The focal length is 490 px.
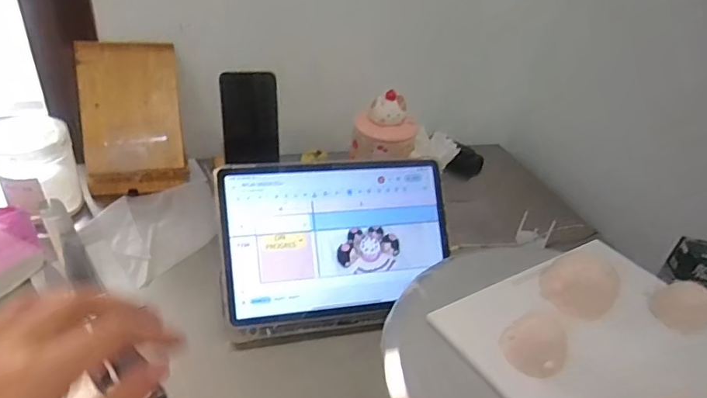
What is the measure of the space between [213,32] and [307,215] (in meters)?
0.35

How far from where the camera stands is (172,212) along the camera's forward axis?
24.49 inches

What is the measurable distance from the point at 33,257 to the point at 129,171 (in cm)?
16.8

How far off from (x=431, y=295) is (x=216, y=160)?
0.47 meters

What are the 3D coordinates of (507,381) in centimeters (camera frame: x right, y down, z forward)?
(10.2, 12.2, 32.4)

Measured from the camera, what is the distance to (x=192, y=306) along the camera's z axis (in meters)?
0.53

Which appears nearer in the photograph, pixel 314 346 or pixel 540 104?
pixel 314 346

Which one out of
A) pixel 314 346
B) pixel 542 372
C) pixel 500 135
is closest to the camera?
pixel 542 372

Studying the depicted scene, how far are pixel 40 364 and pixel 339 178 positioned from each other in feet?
1.22

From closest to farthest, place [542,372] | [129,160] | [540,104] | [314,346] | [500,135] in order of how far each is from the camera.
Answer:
1. [542,372]
2. [314,346]
3. [129,160]
4. [540,104]
5. [500,135]

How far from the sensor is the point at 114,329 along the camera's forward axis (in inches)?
9.13

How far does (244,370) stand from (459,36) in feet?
1.72

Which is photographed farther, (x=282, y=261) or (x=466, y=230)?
(x=466, y=230)

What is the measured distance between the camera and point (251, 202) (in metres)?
0.51

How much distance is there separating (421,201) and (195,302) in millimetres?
278

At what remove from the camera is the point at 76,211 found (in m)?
0.61

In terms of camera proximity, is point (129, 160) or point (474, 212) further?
point (474, 212)

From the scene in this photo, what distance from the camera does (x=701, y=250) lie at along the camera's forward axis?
0.50m

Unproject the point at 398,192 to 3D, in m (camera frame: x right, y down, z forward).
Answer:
(0.049, -0.006, 0.559)

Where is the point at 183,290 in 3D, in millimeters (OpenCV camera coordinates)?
(-195, 105, 543)

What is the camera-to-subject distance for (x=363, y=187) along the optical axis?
1.795ft

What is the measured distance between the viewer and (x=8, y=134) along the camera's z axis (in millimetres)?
554

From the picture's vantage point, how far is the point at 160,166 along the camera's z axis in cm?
66.9
